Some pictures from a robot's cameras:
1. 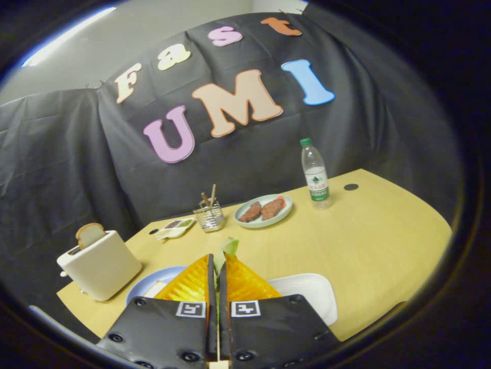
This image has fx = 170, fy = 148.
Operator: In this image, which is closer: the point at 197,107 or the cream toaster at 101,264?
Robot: the cream toaster at 101,264
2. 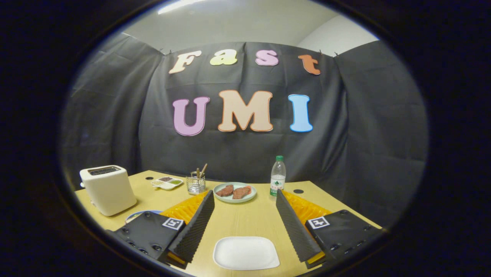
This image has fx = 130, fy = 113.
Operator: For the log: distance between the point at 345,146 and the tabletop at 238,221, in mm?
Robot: ~989 millimeters
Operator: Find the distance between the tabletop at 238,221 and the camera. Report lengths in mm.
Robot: ~356 millimeters
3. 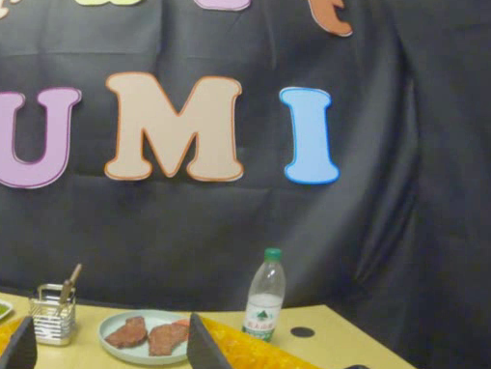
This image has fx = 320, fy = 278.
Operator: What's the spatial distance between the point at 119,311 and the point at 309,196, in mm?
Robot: ~625 millimeters
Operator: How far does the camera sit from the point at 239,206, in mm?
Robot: ~874 millimeters
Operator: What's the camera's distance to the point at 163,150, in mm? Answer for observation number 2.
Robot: ~843 millimeters
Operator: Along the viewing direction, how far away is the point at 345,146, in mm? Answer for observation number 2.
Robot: ~810 millimeters
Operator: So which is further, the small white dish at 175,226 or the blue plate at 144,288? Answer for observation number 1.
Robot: the small white dish
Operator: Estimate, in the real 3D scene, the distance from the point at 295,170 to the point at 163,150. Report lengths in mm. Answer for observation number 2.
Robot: ~1027 millimeters
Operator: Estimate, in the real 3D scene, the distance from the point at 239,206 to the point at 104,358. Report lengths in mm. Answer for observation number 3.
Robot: ~558 millimeters
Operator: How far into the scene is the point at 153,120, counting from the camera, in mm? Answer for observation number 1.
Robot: ~842 millimeters
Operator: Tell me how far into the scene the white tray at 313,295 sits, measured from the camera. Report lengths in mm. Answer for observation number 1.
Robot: ~197 millimeters
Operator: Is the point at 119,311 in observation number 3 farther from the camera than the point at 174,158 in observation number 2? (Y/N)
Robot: N
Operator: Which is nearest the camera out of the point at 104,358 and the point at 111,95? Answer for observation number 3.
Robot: the point at 104,358
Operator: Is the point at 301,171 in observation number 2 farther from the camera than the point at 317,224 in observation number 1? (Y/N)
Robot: Y
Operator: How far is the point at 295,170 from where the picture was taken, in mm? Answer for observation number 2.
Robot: ~811 millimeters
